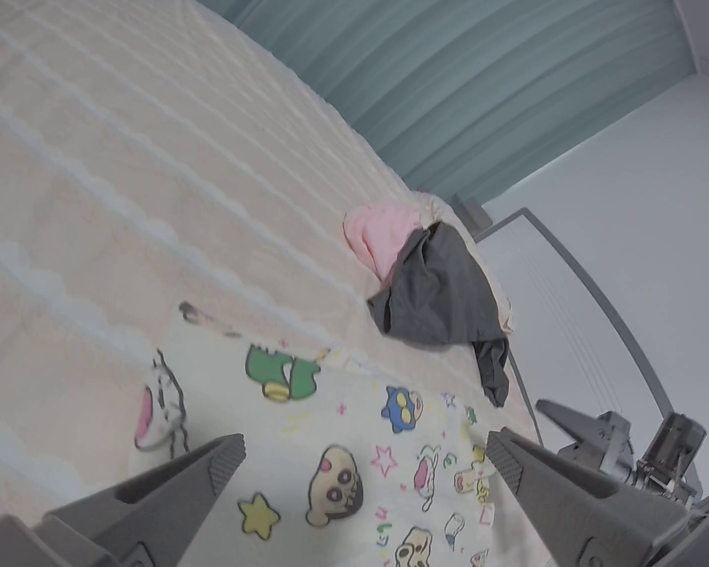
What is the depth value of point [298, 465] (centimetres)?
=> Roughly 11 centimetres.
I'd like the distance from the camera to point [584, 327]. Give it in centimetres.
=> Roughly 72 centimetres.
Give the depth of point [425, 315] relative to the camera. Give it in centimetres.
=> Roughly 35 centimetres.
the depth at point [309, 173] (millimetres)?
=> Roughly 406 millimetres.
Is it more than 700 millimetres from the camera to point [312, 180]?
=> Nope.
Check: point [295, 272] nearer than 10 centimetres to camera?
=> Nope.
